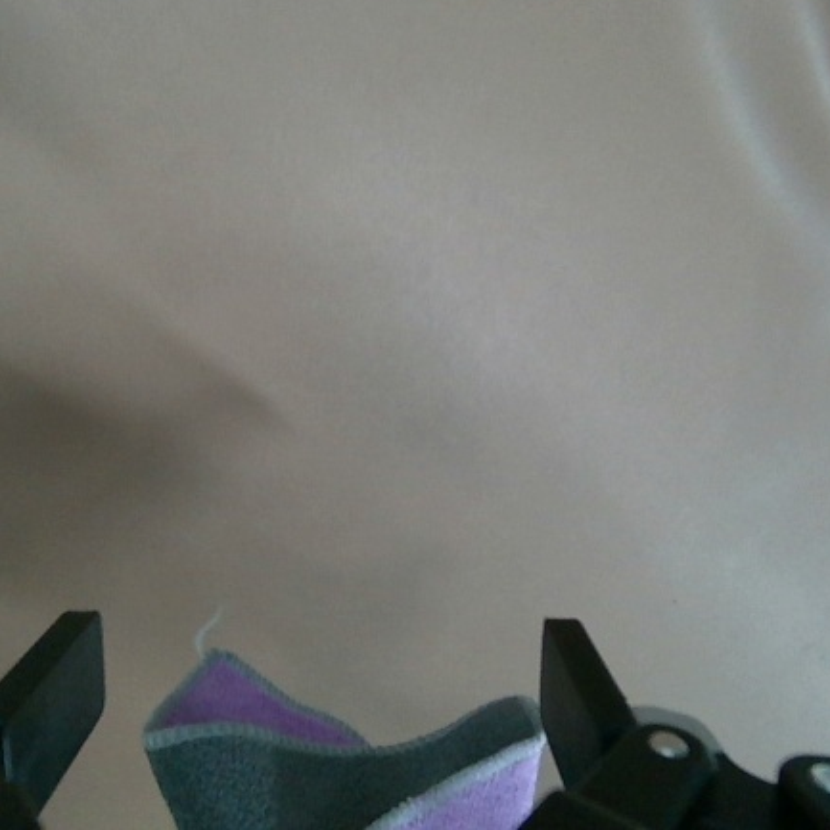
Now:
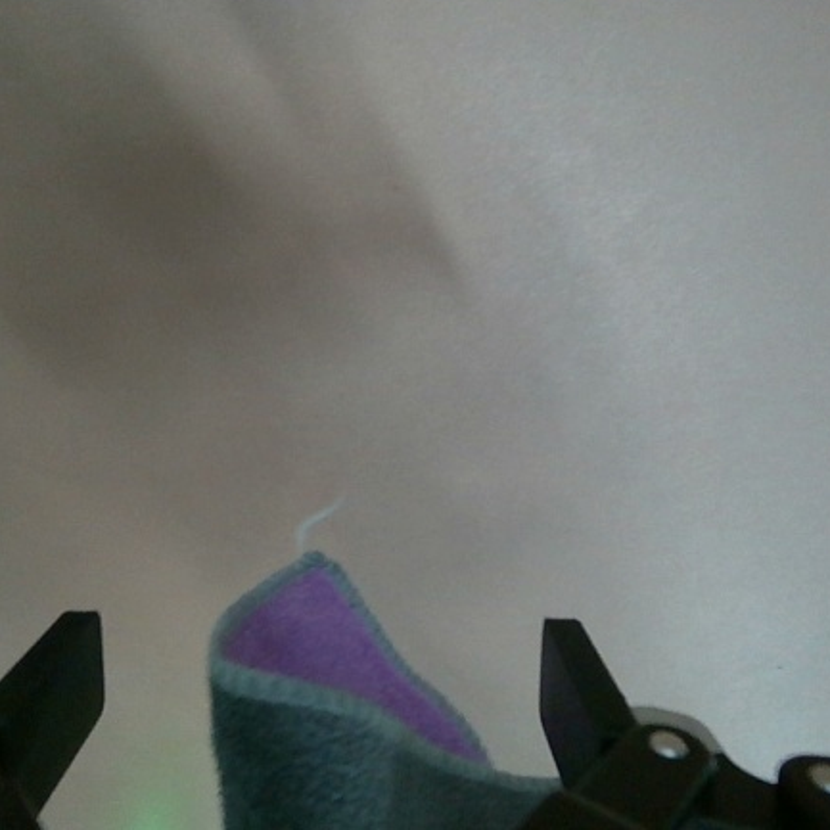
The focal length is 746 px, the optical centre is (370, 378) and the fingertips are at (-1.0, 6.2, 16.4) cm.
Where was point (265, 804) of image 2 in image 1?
[191, 806]
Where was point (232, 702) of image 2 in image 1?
[157, 754]
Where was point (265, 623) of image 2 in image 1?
[187, 709]
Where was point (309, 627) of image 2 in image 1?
[220, 701]
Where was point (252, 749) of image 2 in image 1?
[175, 776]
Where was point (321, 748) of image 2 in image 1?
[214, 758]
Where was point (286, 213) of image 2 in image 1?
[132, 418]
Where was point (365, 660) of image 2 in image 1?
[265, 708]
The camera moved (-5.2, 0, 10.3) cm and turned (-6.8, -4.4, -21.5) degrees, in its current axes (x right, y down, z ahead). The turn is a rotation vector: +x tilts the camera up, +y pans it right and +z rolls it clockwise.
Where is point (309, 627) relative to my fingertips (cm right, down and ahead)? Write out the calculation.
Match in image 1: (220, 701)
Lens distortion: small
Corrected for the turn = (220, 701) rotated by (6.8, 4.4, 21.5) degrees = (196, 536)
Shift in x = 196 - 309 = -113 px
Pixels from centre = 196 - 370 = -174 px
Depth = (focal length × move right - pixels from centre × move ahead) / shift = (746 × (-5.2) - (-174) × 10.3) / (-113) = (-3879.2 - (-1792.2)) / (-113) = -2087 / (-113) = 18.5 cm
Right of the camera = (x - centre x) × depth / focal length = (309 - 370) × 18.5 / 746 = -1.5 cm
Down from the camera = (y - centre y) × depth / focal length = (627 - 378) × 18.5 / 746 = 6.2 cm
From the fingertips = (right, down, depth) - fingertips = (-1.5, 6.2, 18.5) - (-1.0, 6.2, 16.4) = (-0.5, 0.0, 2.1) cm
Between the fingers? no
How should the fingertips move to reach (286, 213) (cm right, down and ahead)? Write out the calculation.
Match in image 1: (132, 418)
Lens distortion: small
Corrected for the turn = (132, 418) rotated by (6.8, 4.4, 21.5) degrees = (209, 253)
Shift in x = 209 - 286 = -77 px
Pixels from centre = 209 - 370 = -161 px
Depth = (focal length × move right - pixels from centre × move ahead) / shift = (746 × (-5.2) - (-161) × 10.3) / (-77) = (-3879.2 - (-1658.3)) / (-77) = -2220.9 / (-77) = 28.8 cm
Right of the camera = (x - centre x) × depth / focal length = (286 - 370) × 28.8 / 746 = -3.2 cm
Down from the camera = (y - centre y) × depth / focal length = (213 - 378) × 28.8 / 746 = -6.4 cm
From the fingertips = (right, down, depth) - fingertips = (-3.2, -6.4, 28.8) - (-1.0, 6.2, 16.4) = (-2.2, -12.6, 12.4) cm
Between the fingers? no
